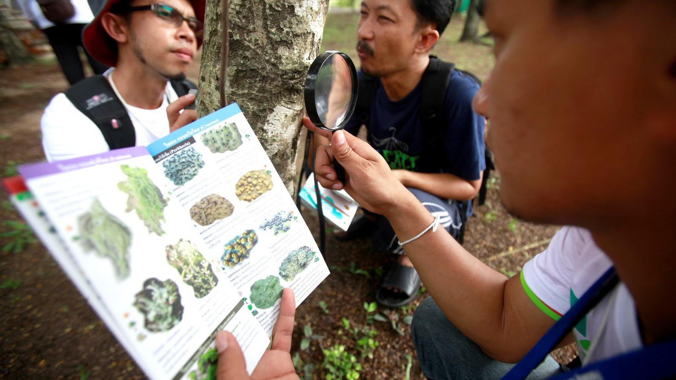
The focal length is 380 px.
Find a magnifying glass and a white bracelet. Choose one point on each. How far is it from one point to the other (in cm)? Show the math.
Magnifying glass: pixel (332, 94), depth ≈ 50.0 cm
White bracelet: pixel (424, 230), depth ≈ 50.3 cm
Difference across the image ≈ 21.5 cm
Depth difference = 50.3 - 50.0 = 0.3 cm
Distance = √(difference across the image² + depth difference²) = √(21.5² + 0.3²) = 21.5 cm
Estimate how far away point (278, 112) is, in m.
0.484
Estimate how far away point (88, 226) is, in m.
0.289
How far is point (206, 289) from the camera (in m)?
0.356
